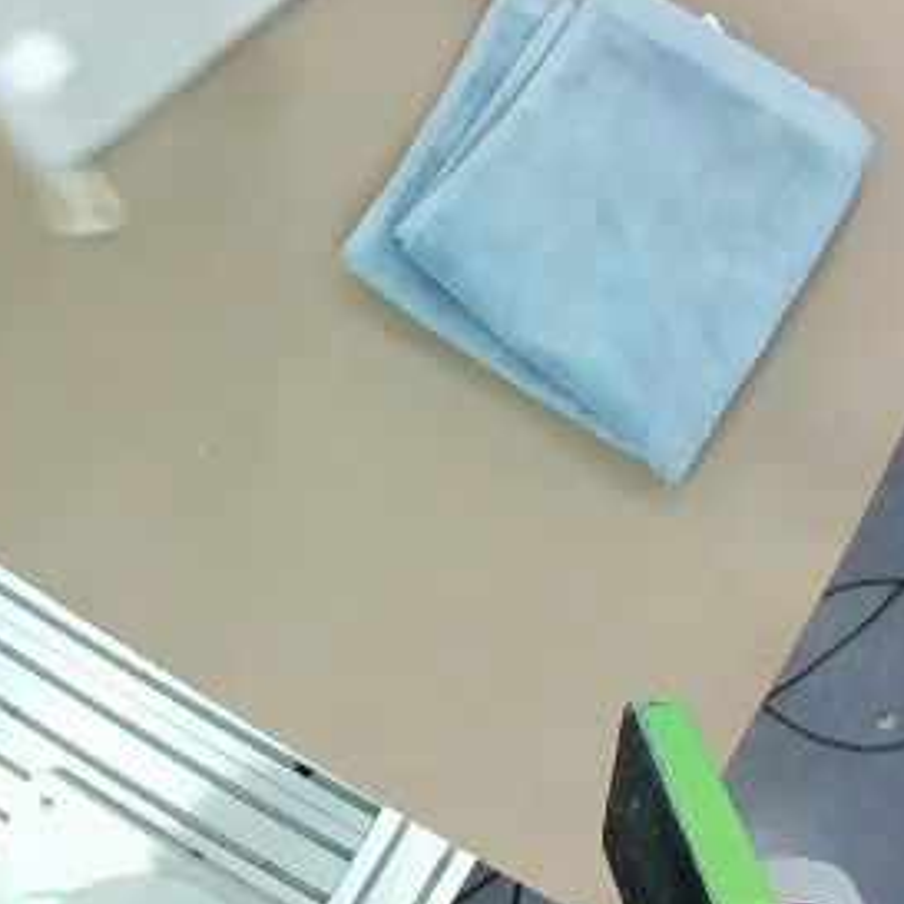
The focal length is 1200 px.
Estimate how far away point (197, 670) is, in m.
0.526
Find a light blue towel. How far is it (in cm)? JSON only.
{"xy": [620, 193], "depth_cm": 50.2}
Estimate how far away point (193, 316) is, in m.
0.548
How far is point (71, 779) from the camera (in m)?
0.668
